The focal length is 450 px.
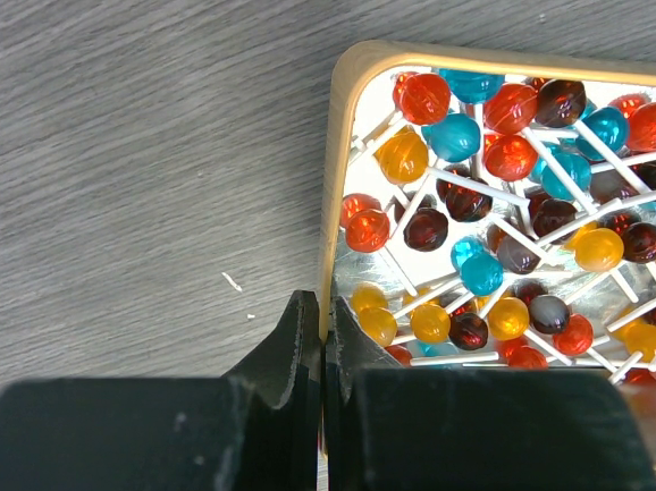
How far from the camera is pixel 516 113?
12.6 centimetres

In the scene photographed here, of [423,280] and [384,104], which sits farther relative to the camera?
[423,280]

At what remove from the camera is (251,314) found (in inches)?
7.43

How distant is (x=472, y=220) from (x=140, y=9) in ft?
0.42

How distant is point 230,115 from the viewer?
155 mm

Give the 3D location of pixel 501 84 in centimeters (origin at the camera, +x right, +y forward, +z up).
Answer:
(4.8, 12.3, 4.5)

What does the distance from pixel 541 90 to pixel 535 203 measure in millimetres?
39

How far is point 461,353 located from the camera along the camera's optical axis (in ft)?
0.54

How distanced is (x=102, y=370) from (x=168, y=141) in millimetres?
113

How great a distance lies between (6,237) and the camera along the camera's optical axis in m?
0.17

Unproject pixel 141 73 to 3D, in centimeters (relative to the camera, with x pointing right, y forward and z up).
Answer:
(-6.3, 15.0, 5.8)

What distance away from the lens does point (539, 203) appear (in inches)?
5.77

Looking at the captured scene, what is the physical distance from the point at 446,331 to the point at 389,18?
10.7 cm

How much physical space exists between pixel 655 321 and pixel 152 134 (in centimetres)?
19.9

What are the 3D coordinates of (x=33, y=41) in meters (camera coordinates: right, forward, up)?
(-0.097, 0.147, 0.067)

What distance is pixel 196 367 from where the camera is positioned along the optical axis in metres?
0.20

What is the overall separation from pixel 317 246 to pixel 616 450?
14.7 centimetres

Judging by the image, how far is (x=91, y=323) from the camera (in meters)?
0.19

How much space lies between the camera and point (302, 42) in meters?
0.15

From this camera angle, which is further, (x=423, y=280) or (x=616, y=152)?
(x=423, y=280)
